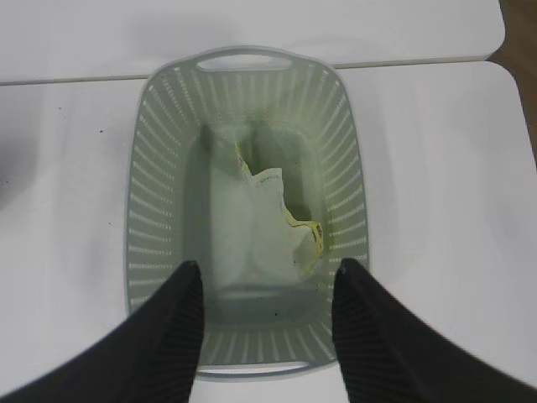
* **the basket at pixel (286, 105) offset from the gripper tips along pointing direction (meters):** 0.241
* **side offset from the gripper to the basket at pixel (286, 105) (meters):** right: 0.022
